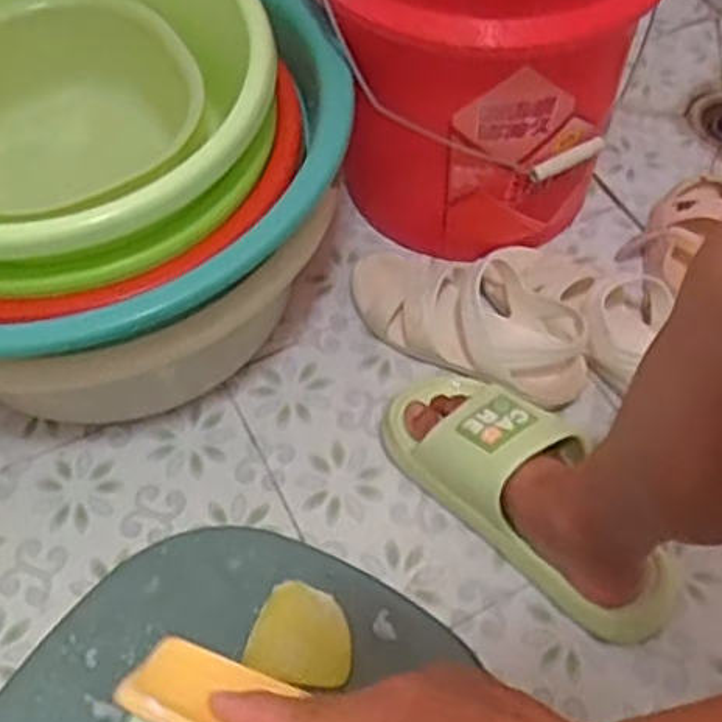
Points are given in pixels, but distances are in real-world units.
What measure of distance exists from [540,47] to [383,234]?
1.146 ft

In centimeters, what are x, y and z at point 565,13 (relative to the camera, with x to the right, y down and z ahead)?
(15.4, -26.1, 69.1)

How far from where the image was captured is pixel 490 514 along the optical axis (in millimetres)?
770

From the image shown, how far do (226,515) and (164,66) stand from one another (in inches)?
16.32

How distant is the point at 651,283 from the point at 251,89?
40.6 cm

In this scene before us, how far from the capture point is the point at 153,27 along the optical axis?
2.809 feet

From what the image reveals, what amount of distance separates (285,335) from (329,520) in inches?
7.88

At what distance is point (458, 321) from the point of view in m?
0.89

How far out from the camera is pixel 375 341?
3.033 feet

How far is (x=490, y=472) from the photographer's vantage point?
2.478 feet

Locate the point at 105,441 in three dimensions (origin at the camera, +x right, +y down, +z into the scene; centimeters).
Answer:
(-22.6, 7.0, 86.9)

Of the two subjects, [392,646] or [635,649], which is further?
[635,649]

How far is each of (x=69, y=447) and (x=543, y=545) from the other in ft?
1.40

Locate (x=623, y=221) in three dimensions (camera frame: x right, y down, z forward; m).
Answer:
(0.284, -0.151, 1.005)

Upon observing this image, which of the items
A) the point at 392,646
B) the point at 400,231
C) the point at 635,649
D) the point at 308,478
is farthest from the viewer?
the point at 400,231

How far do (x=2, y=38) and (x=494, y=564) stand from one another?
62.4cm

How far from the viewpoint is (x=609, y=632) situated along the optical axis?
29.63 inches

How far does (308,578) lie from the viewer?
0.49 m

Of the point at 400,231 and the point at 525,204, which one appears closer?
the point at 525,204

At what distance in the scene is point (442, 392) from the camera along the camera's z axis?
852 mm

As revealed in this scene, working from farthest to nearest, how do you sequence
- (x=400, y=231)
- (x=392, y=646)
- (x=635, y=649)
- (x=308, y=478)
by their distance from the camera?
(x=400, y=231), (x=308, y=478), (x=635, y=649), (x=392, y=646)

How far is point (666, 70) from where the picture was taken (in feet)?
3.86

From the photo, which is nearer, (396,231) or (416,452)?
(416,452)
